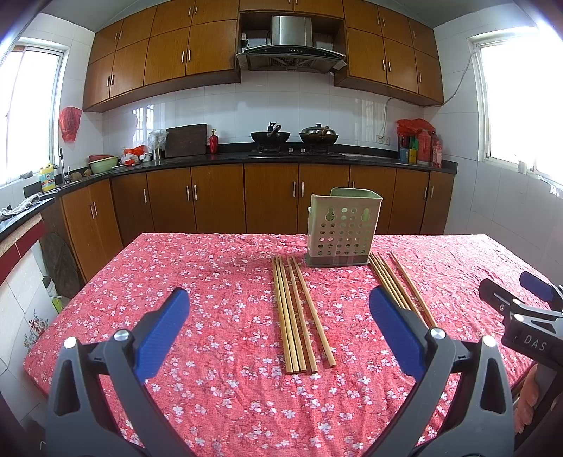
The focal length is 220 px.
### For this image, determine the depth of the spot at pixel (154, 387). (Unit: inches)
6.3 inches

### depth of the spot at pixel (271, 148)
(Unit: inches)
63.1 inches

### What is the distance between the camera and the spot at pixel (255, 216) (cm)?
155.4 centimetres

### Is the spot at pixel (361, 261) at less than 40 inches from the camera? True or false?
true

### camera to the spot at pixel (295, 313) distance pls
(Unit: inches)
11.6 inches

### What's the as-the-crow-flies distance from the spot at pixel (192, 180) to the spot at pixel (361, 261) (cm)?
133.0 centimetres

